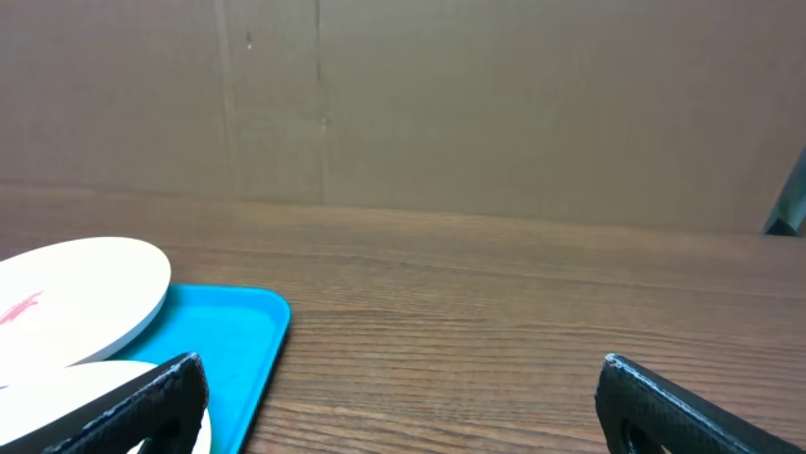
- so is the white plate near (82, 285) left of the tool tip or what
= Yes.
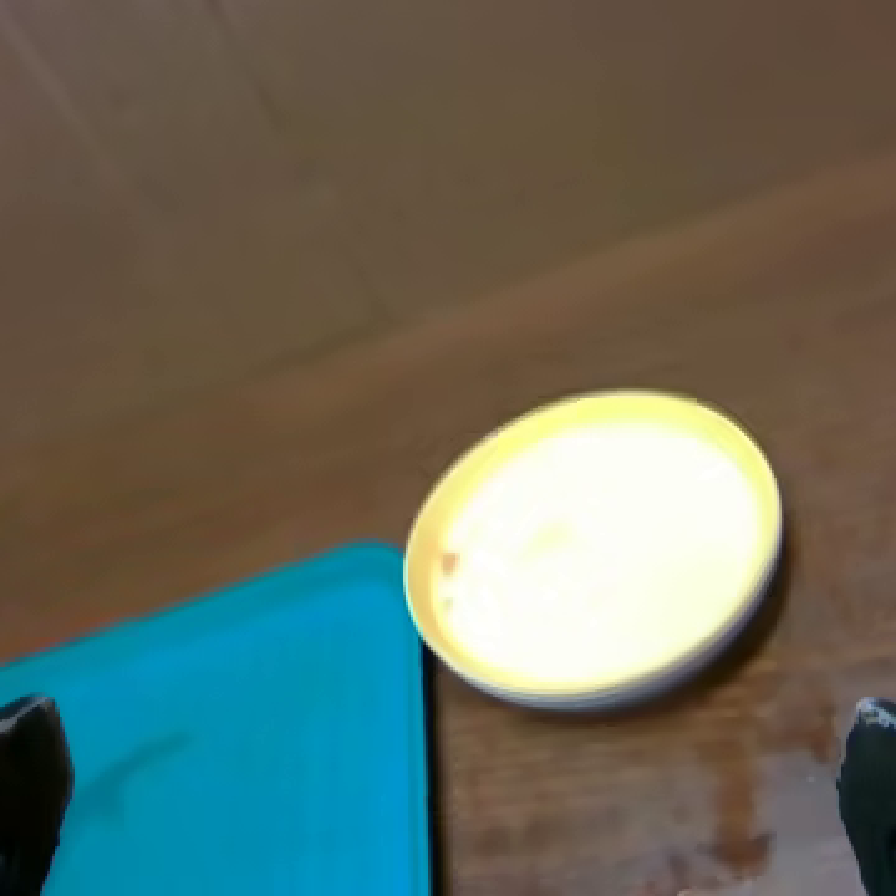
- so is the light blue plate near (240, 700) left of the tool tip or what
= Yes.
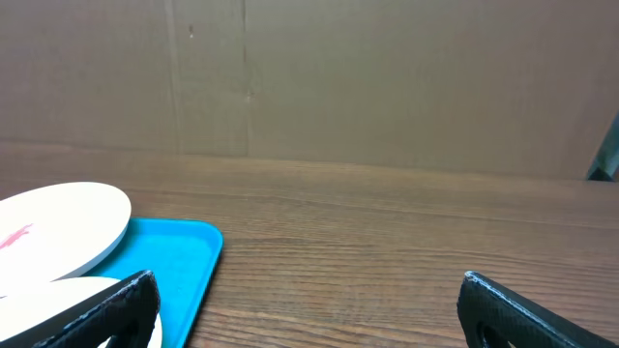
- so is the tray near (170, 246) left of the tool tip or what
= Yes.
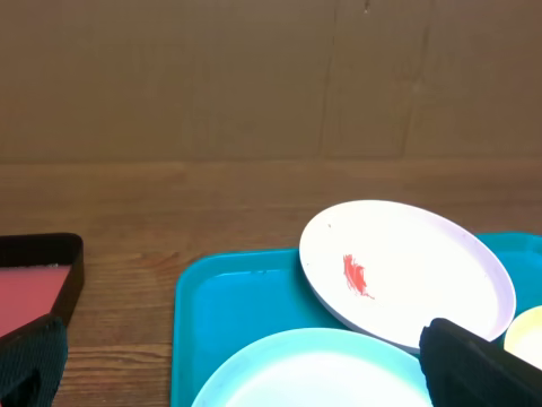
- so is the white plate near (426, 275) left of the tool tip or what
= No.
